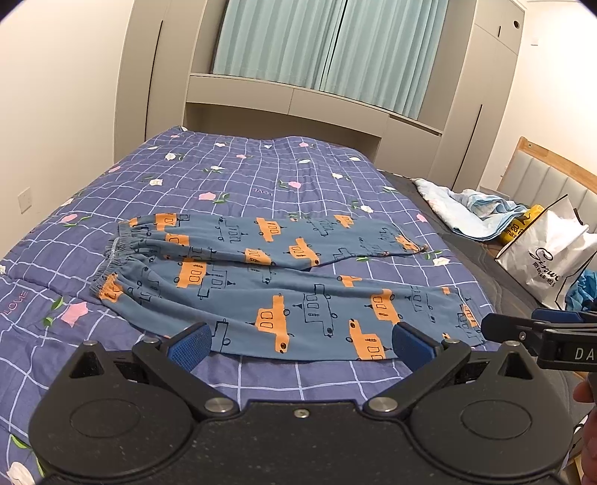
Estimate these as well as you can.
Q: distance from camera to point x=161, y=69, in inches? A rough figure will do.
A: I'd say 53 inches.
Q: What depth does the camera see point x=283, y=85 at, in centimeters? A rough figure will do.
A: 155 centimeters, roughly.
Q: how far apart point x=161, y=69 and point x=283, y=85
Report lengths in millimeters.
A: Close to 846 millimeters.
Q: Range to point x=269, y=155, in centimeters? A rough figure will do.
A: It's roughly 109 centimeters from the lens.
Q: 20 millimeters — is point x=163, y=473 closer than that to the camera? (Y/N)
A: N
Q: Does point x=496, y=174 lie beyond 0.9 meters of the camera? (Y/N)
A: Y
